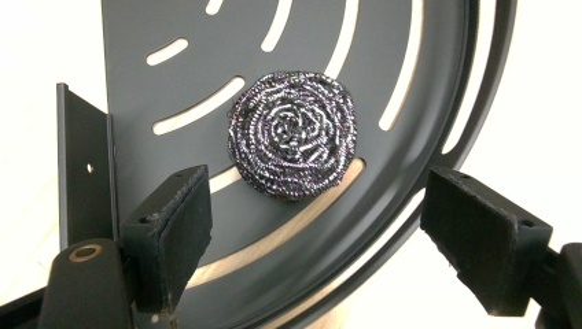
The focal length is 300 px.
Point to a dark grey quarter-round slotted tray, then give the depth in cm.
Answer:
(426, 82), 17.3 cm

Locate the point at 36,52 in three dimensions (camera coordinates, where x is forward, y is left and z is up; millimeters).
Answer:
(168, 145, 64)

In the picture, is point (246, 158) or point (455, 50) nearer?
point (246, 158)

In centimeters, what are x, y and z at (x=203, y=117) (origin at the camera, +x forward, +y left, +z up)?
(16.5, 4.8, 2.6)

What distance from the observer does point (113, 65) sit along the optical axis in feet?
0.55

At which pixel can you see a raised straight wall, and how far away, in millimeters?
[83, 158], 134 millimeters

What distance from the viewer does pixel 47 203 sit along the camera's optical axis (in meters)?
0.15

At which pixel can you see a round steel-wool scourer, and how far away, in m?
[294, 136], 0.121 m

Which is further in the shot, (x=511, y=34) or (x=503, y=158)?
(x=503, y=158)

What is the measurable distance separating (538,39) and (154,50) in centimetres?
23.2

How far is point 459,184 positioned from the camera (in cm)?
8.2

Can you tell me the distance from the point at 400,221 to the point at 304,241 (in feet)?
0.17

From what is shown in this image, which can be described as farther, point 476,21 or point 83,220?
point 476,21

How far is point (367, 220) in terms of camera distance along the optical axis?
15.6 centimetres

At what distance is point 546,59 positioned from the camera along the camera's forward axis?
0.18 m

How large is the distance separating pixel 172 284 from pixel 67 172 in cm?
8.7

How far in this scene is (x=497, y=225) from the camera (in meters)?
0.07

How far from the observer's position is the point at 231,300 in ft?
0.48

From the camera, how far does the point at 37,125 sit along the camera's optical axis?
161mm

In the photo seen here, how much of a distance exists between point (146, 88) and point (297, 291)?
137 mm
